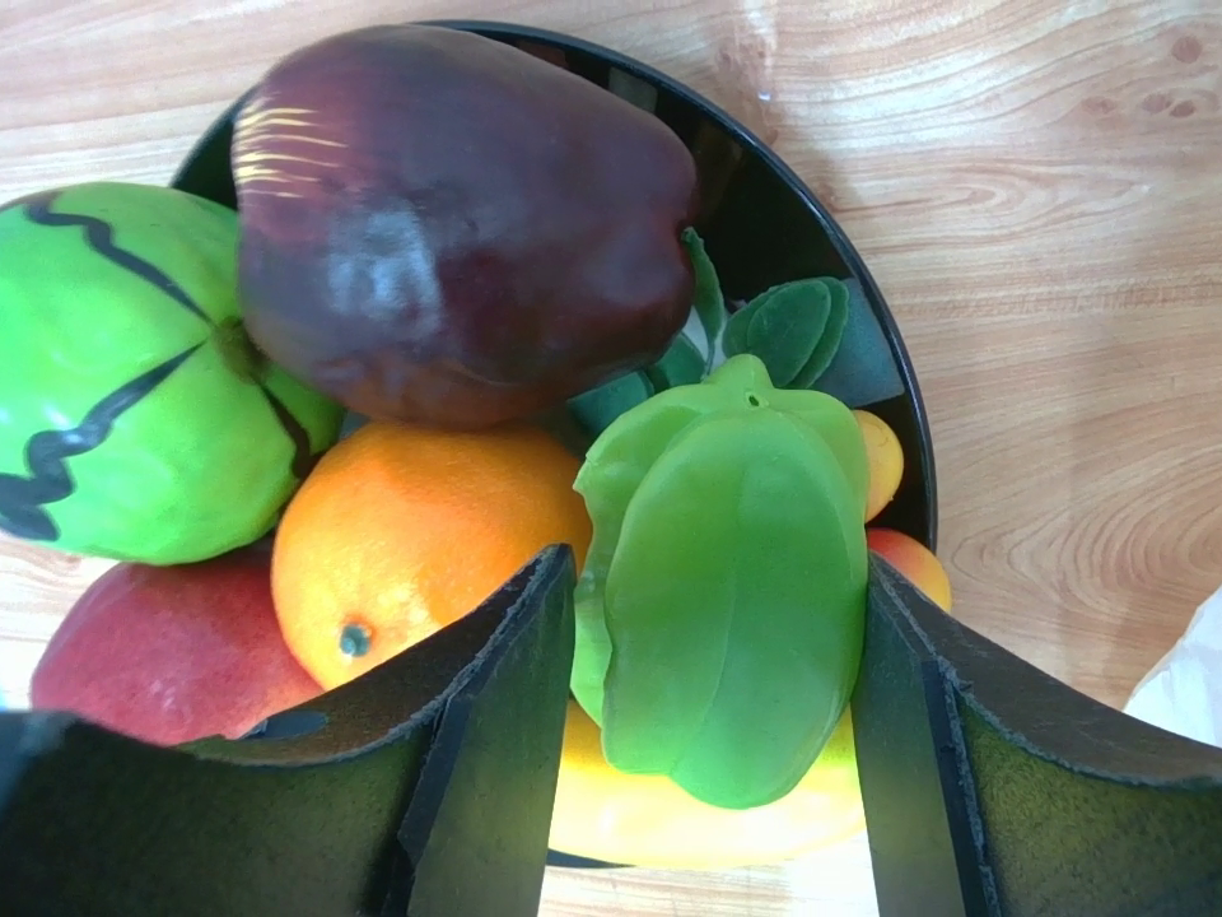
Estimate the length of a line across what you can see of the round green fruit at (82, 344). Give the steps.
Physical size ≈ 7.8 cm
Endpoints: (8, 205), (198, 561)
Apparent size = sqrt((198 - 8)^2 + (561 - 205)^2) = 404 px
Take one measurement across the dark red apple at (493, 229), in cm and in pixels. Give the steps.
Physical size ≈ 7.4 cm
Endpoints: (240, 214), (680, 241)
Apparent size = sqrt((680 - 240)^2 + (241 - 214)^2) = 441 px
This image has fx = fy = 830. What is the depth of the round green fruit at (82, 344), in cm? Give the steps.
Depth = focal length * physical size / apparent size = 830 * 7.8 / 404 = 16.0 cm
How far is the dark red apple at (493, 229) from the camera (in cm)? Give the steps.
Depth = focal length * physical size / apparent size = 830 * 7.4 / 441 = 13.9 cm
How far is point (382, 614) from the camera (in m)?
0.161
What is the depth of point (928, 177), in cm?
18.6
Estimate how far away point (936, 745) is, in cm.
8.7
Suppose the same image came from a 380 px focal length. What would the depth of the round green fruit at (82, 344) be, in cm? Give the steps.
Depth = focal length * physical size / apparent size = 380 * 7.8 / 404 = 7.3 cm
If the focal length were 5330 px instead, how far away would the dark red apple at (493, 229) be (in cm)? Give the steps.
Depth = focal length * physical size / apparent size = 5330 * 7.4 / 441 = 89.4 cm
